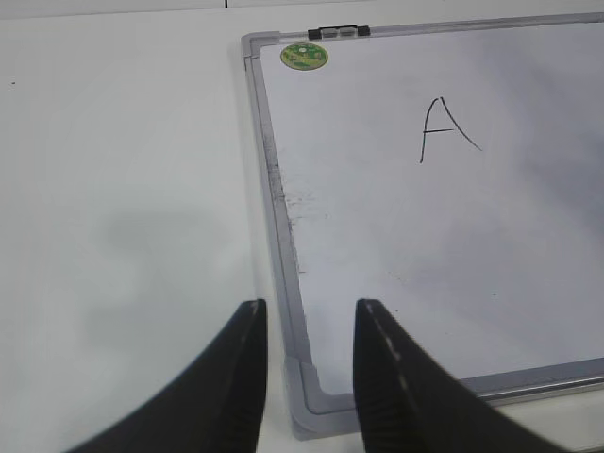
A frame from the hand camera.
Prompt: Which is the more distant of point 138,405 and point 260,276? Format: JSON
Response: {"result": "point 260,276"}

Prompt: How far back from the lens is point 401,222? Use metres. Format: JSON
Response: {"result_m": 0.390}

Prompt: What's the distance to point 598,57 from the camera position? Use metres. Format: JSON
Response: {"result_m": 0.546}

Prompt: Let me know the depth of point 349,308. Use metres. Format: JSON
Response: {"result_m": 0.340}

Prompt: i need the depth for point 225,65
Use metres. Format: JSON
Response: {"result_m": 0.537}

